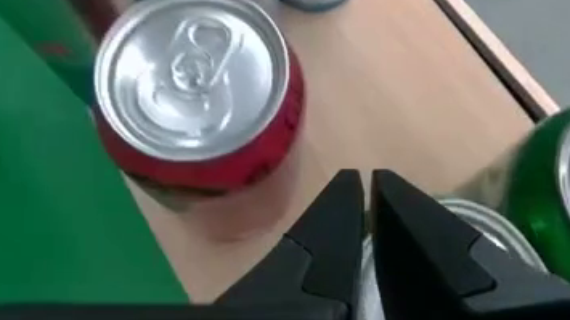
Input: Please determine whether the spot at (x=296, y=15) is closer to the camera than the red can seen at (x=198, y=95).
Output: No.
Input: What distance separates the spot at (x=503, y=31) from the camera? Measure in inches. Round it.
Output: 48 inches.
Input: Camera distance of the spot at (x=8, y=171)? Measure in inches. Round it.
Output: 12 inches.
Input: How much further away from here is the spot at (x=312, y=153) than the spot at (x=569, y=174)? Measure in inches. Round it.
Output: 5 inches.
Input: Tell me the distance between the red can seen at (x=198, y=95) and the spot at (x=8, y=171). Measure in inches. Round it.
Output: 8 inches.
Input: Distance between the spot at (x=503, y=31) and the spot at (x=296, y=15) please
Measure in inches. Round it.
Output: 44 inches.
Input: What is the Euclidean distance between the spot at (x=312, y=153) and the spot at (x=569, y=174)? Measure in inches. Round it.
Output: 6 inches.
